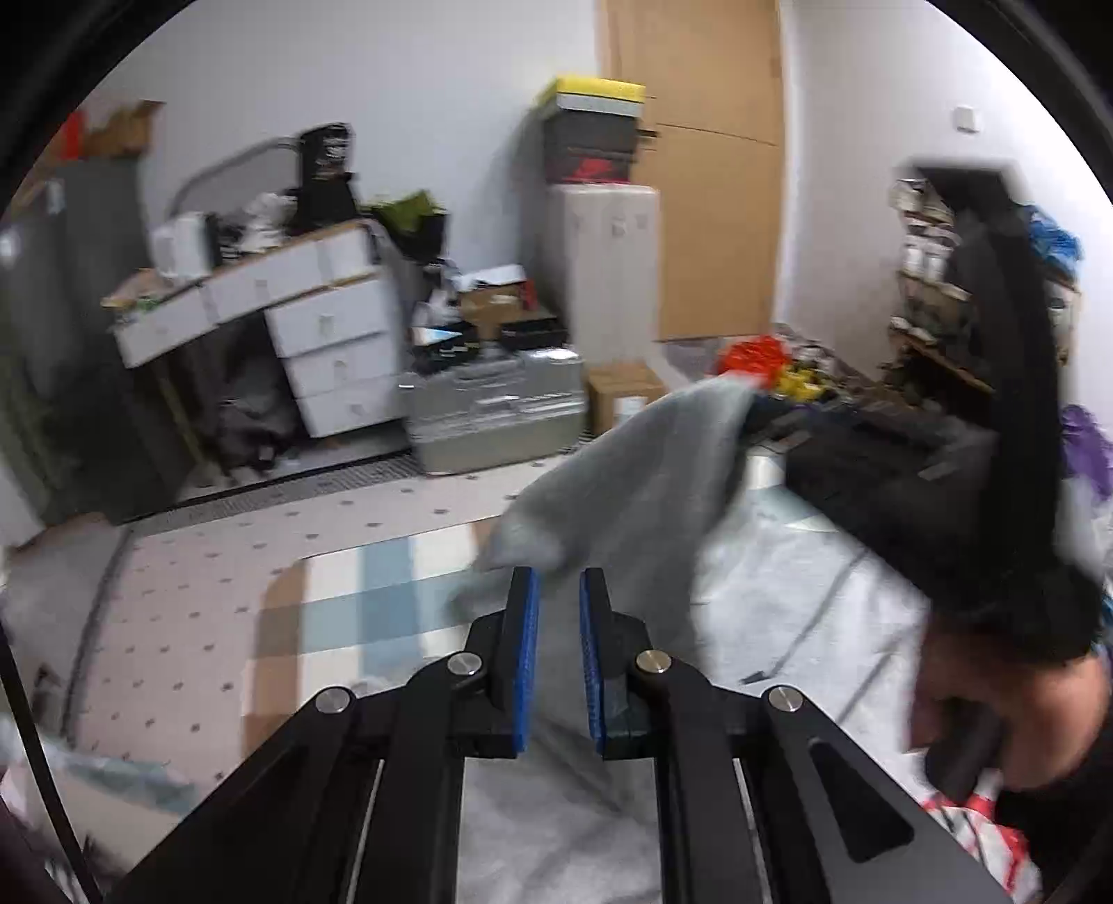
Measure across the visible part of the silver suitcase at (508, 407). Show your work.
True size ≈ 50.6 cm
Endpoints: (407, 427), (584, 393)
Apparent size = √((584 − 407)² + (427 − 393)²) = 180 px
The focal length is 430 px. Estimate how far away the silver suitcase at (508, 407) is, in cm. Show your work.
Depth = focal length × true size ÷ apparent size = 430 × 50.6 ÷ 180 = 120.9 cm
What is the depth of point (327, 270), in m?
0.98
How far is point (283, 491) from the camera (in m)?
1.14
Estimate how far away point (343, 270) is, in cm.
100.1
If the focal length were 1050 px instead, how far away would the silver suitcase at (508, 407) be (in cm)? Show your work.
Depth = focal length × true size ÷ apparent size = 1050 × 50.6 ÷ 180 = 295.2 cm
